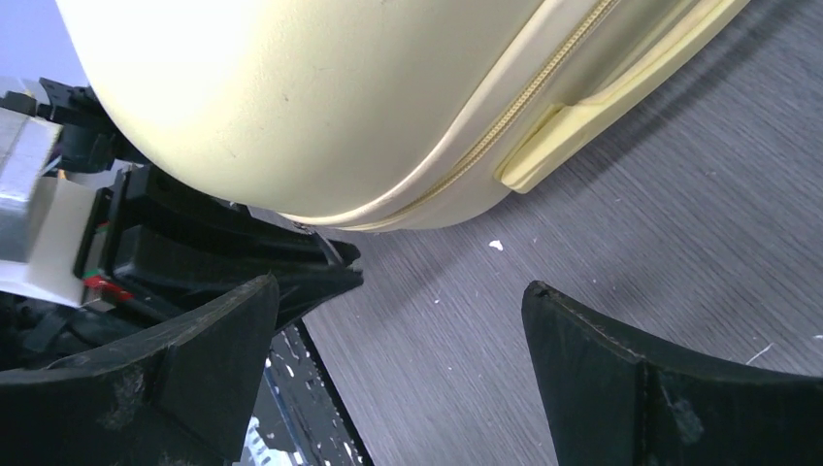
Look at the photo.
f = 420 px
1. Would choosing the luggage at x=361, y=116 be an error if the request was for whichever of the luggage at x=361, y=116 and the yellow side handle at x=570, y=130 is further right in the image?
yes
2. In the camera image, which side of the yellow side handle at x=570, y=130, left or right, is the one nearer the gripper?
left
